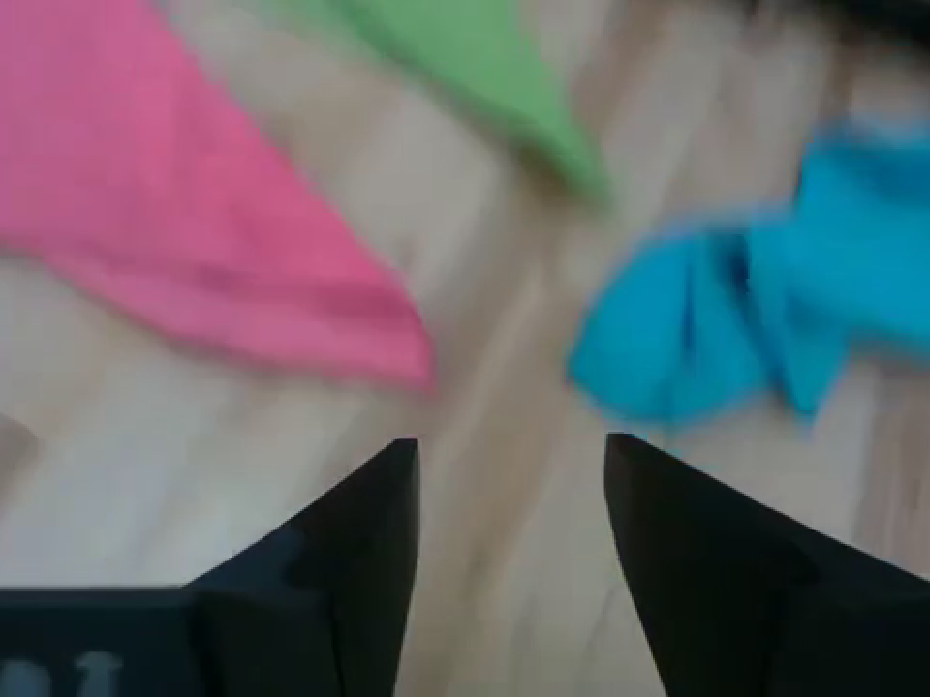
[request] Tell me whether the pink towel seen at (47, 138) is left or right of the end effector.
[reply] Left
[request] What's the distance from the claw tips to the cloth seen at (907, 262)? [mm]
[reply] 320 mm
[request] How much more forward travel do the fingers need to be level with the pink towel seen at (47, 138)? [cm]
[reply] 21.4 cm
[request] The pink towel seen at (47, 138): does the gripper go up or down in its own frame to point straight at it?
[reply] Up
